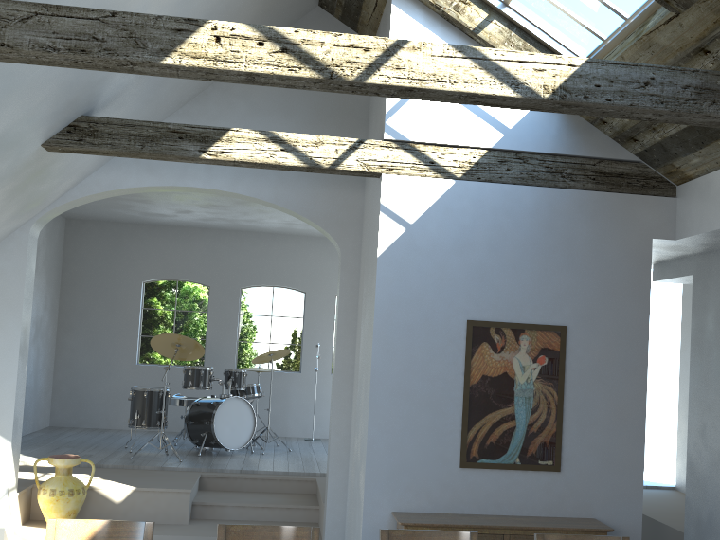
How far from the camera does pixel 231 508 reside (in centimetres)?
789

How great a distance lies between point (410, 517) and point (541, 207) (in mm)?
2398

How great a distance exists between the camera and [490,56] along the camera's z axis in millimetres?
4109

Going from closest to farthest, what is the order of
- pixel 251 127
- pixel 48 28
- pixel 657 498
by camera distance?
1. pixel 48 28
2. pixel 251 127
3. pixel 657 498

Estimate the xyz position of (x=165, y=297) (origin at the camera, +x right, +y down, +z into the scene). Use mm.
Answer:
(-2814, 407, 12220)

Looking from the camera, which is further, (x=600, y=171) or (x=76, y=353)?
(x=76, y=353)

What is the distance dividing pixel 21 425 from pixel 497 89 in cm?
507

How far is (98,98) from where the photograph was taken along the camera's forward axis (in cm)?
581

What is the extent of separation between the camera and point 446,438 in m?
5.89

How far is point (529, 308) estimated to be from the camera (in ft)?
19.8

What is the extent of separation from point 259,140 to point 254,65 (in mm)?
1998

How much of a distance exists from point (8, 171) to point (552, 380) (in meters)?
4.07

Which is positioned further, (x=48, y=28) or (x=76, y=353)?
(x=76, y=353)

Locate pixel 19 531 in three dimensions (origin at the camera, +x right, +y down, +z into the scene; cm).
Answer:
(-284, 219, 701)

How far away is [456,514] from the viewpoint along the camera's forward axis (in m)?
5.81

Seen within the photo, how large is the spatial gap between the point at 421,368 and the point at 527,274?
1030mm

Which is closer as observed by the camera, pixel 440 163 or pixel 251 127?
pixel 440 163

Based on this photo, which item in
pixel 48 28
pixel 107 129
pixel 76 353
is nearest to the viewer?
pixel 48 28

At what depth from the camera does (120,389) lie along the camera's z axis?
39.2ft

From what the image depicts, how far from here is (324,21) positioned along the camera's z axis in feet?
24.2

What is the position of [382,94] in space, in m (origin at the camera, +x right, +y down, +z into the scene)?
(0.11, -0.87, 4.21)

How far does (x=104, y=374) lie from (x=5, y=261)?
528cm

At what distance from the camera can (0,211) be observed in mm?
6369
